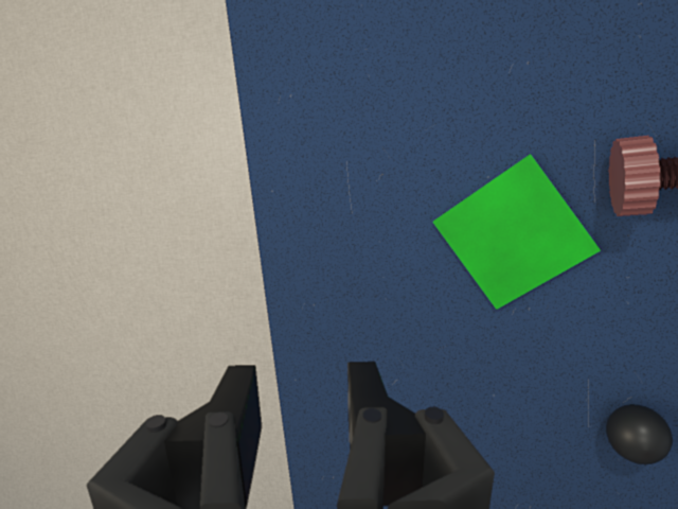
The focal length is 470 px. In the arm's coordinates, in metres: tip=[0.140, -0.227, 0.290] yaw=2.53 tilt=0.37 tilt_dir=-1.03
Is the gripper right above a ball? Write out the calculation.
Ball: at (639, 434)
Spot straight below the gripper: (425, 233)
Gap right in the image ≈ 0.151 m
Gap up in the image ≈ -0.123 m
Image right, in the arm's axes = (cos(yaw), sin(yaw)) = (cos(2.53), sin(2.53)) = (-0.819, 0.574)
Image up, in the arm's axes = (-sin(yaw), cos(yaw)) = (-0.574, -0.819)
Move = gap right × image right + gap up × image up = 0.151 × (-0.819, 0.574) + (-0.123) × (-0.574, -0.819) = (-0.053, 0.187) m
Target = tip + move = (0.140, -0.227) + (-0.053, 0.187) = (0.087, -0.040) m
Length of the move = √((-0.053)² + 0.187²) = 0.194 m
Lined up (within 0.02 m)? 0.194 ≥ 0.02, so no
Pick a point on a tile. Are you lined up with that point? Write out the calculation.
Tile: at (515, 233)
Spot straight below the gripper: (425, 233)
Gap right in the image ≈ 0.066 m
Gap up in the image ≈ 0.003 m
Image right, in the arm's axes = (cos(yaw), sin(yaw)) = (cos(2.53), sin(2.53)) = (-0.819, 0.574)
Image up, in the arm's axes = (-sin(yaw), cos(yaw)) = (-0.574, -0.819)
Move = gap right × image right + gap up × image up = 0.066 × (-0.819, 0.574) + 0.003 × (-0.574, -0.819) = (-0.056, 0.035) m
Target = tip + move = (0.140, -0.227) + (-0.056, 0.035) = (0.084, -0.192) m
Length of the move = √((-0.056)² + 0.035²) = 0.066 m
Lined up (within 0.02 m)? 0.066 ≥ 0.02, so no
